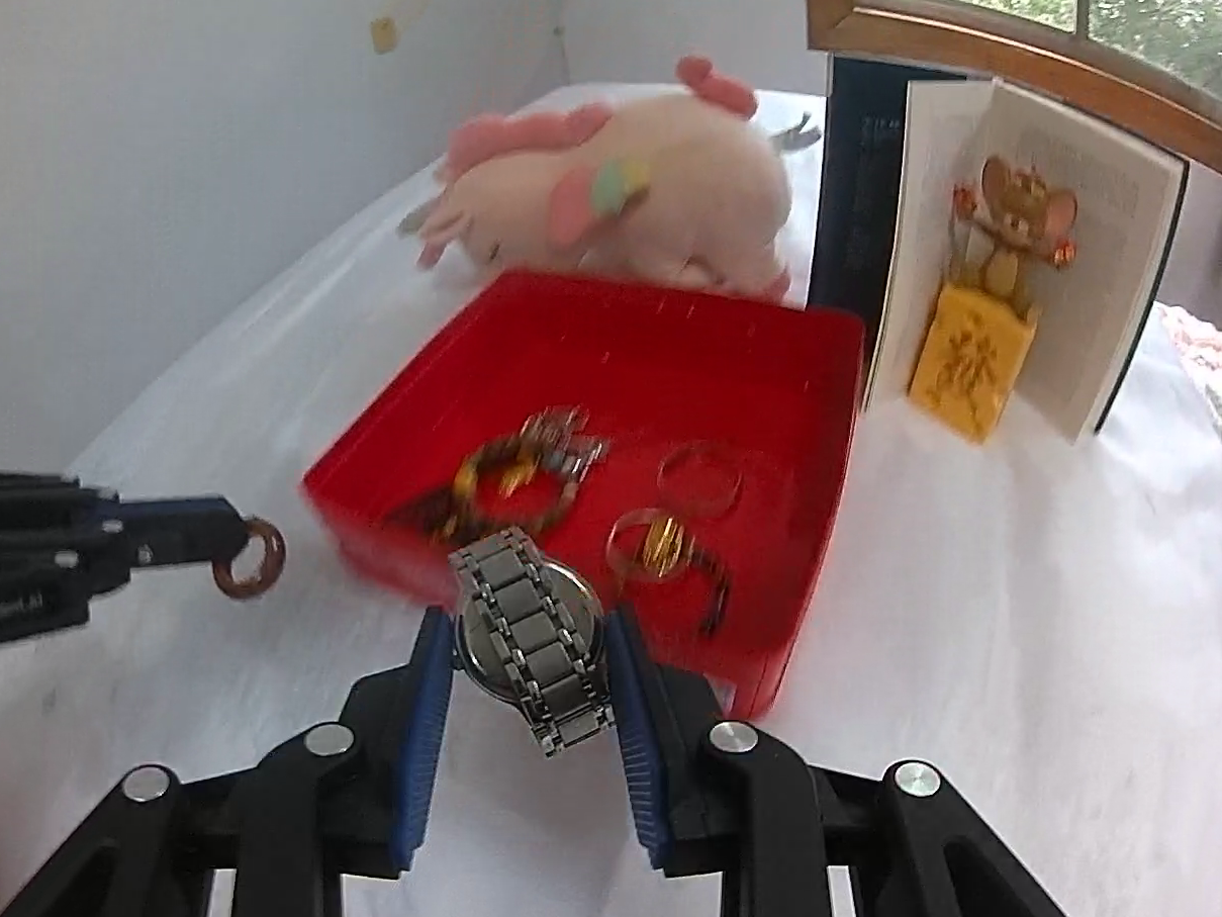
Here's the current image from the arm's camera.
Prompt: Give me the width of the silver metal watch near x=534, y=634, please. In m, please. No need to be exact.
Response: around 0.03 m

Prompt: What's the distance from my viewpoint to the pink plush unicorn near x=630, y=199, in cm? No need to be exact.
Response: around 41 cm

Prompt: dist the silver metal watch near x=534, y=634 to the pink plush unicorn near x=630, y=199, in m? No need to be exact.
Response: around 0.38 m

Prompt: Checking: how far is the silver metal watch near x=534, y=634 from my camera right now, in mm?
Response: around 117 mm

